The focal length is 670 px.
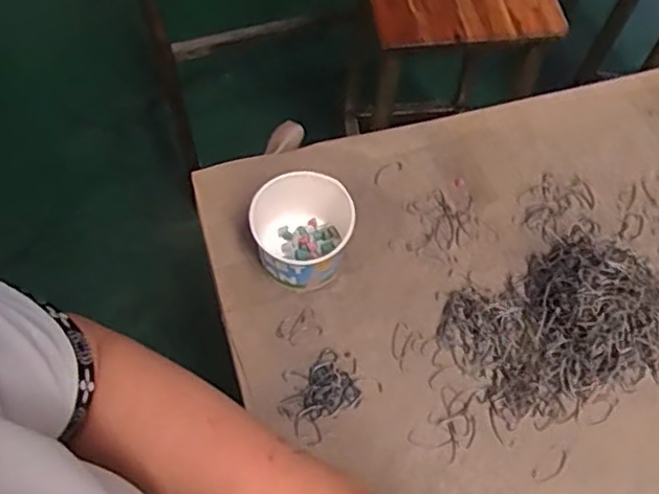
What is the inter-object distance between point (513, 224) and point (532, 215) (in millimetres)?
23

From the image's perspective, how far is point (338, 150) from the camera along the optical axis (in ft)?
2.338

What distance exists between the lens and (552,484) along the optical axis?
0.567 metres

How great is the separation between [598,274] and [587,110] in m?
0.238

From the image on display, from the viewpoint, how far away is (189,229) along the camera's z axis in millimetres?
1546

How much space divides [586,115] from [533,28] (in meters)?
0.377

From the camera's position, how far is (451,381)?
23.75 inches

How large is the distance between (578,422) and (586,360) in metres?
0.054

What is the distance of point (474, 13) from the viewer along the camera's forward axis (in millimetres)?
1101

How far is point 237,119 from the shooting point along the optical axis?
1965 millimetres

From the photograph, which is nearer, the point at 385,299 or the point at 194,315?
the point at 385,299

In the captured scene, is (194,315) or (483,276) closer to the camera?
(483,276)

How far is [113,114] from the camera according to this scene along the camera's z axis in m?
1.779

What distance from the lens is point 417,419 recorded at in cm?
58.7

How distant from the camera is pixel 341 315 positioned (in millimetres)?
631

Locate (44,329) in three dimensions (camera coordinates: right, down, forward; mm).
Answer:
(-146, 42, 340)

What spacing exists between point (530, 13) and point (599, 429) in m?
0.719

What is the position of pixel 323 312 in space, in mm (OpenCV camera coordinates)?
(-6, 61, 633)

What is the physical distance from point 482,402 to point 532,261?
153mm

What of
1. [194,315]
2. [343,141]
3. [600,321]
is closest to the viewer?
[600,321]

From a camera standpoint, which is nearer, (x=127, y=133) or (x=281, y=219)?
(x=281, y=219)

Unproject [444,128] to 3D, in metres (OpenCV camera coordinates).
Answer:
(0.126, -0.130, 0.737)

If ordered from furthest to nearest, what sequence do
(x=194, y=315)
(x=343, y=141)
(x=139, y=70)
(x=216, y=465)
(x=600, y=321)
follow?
(x=139, y=70) → (x=194, y=315) → (x=343, y=141) → (x=600, y=321) → (x=216, y=465)
